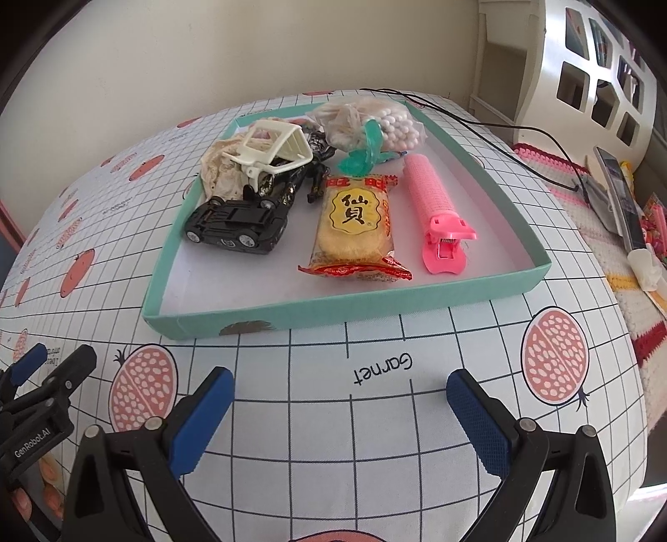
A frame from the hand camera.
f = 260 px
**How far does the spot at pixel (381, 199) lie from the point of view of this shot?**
0.146 meters.

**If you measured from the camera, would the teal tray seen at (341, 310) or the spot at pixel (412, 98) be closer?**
The teal tray seen at (341, 310).

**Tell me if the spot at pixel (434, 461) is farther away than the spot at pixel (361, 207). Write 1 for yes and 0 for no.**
0

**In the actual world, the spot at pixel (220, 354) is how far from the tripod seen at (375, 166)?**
Can't see any tripod.

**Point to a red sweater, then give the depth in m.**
No red sweater in view.

